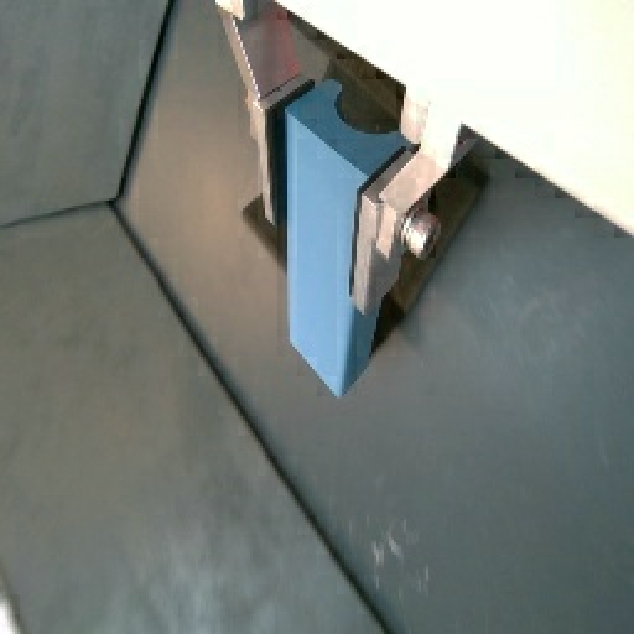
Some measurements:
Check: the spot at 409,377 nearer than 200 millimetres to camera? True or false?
False
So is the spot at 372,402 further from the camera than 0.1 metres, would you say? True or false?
True
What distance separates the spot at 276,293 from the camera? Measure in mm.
Around 311 millimetres
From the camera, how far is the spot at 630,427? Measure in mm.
Around 197 millimetres
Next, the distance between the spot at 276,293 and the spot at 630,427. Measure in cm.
Around 23.0 centimetres
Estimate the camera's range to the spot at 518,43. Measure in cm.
Around 6.1 centimetres
